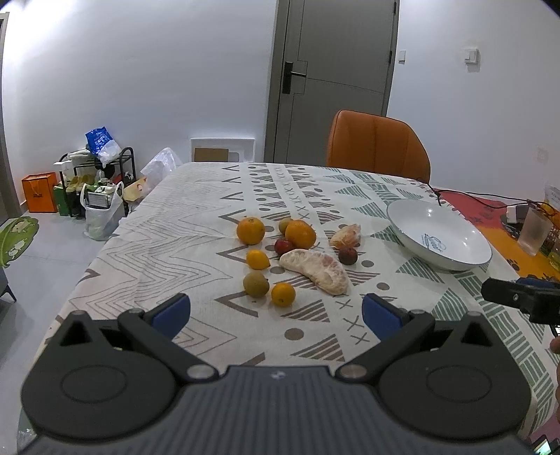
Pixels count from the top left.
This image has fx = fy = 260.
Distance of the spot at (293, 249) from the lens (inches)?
Roughly 13.3 in.
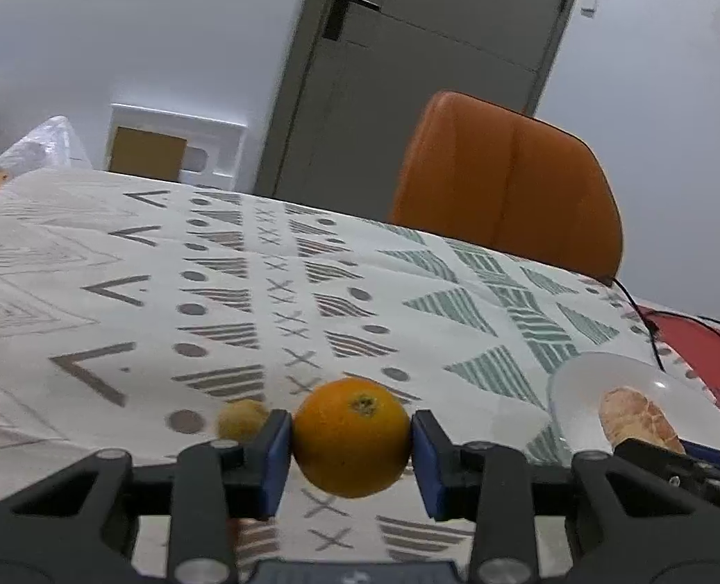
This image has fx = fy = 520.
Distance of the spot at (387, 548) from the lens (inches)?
Roughly 8.2 in.
